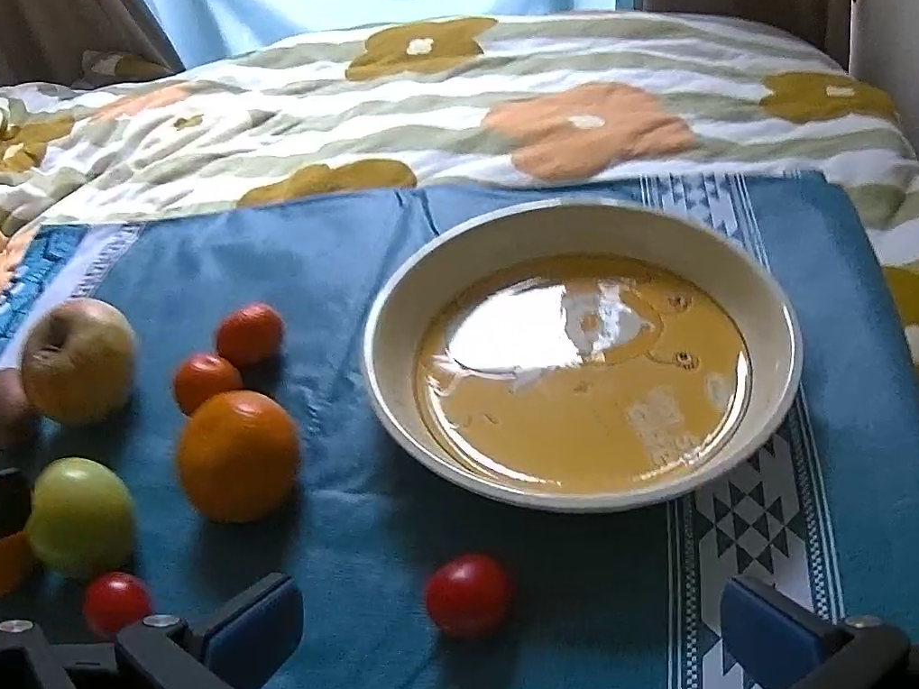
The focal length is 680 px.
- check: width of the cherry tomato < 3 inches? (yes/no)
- yes
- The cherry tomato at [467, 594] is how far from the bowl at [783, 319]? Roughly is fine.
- About 7 inches, straight-line.
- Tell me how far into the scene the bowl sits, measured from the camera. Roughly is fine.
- It's roughly 12 inches from the lens.
